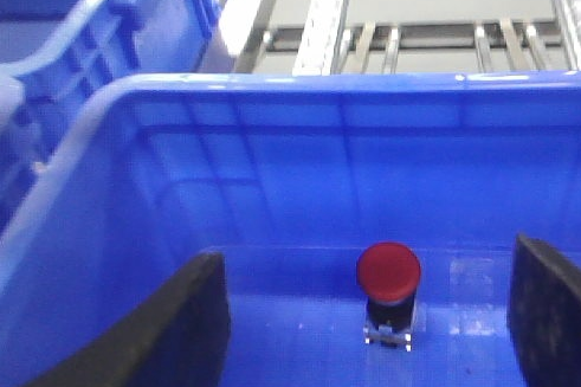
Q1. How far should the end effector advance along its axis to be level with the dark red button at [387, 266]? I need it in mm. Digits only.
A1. 188

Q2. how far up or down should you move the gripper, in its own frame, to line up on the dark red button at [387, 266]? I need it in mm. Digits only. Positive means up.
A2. -121

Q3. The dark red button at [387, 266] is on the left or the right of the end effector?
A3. right

